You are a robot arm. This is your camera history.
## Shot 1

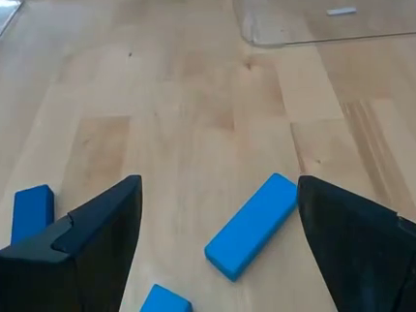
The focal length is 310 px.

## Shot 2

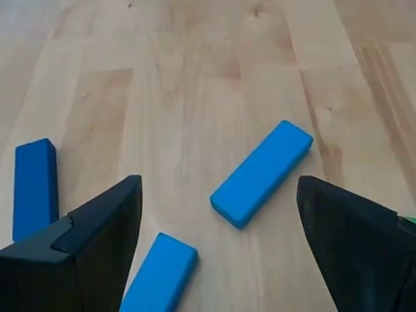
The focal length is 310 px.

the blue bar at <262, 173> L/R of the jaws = right
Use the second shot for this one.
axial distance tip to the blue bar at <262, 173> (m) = 0.078
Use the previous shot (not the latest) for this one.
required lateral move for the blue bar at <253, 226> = right
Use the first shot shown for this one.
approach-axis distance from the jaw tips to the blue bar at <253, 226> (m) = 0.073
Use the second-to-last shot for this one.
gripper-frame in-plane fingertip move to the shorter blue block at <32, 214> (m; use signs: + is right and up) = [-0.121, -0.068]
